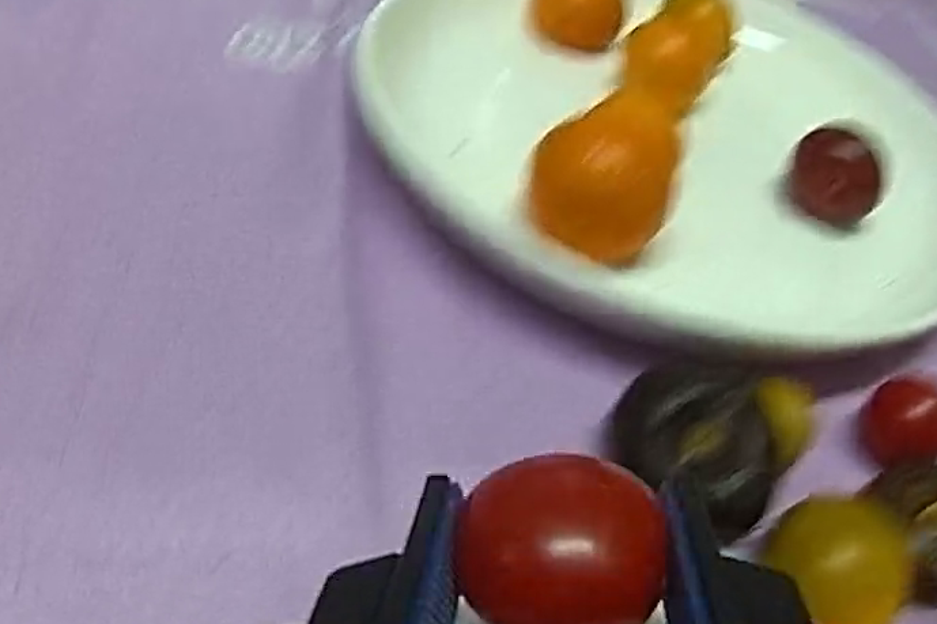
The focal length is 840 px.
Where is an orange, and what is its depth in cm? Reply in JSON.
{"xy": [605, 167], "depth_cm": 24.7}
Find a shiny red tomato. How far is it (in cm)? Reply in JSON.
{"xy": [559, 553], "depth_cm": 10.2}
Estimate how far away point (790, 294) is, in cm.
28.0
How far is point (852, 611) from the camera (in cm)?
17.1
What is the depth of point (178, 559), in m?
0.171
